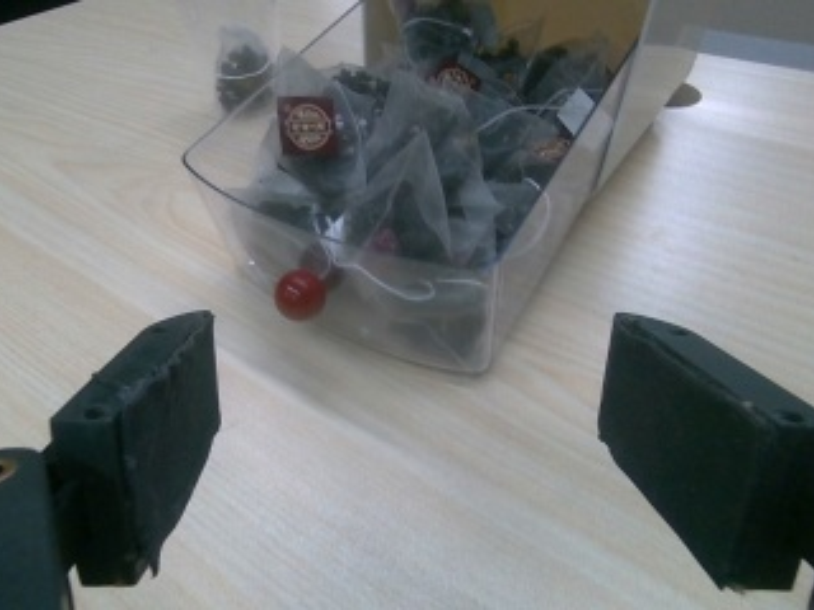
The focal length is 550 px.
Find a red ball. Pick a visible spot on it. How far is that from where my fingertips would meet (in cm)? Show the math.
Where the fingertips would meet: at (401, 347), depth ≈ 11.2 cm
Red ball: at (301, 285), depth ≈ 18.1 cm
Forward = object depth - fingertip depth = 18.1 - 11.2 = 6.9 cm
Right of the fingertips ≈ -2.7 cm
Down from the fingertips ≈ -1.5 cm
Straight-line distance = √(forward² + right² + down²) = √(6.9² + (-2.7)² + (-1.5)²) = 7.6 cm
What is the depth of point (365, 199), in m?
0.19
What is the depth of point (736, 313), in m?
0.22
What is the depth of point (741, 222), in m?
0.26
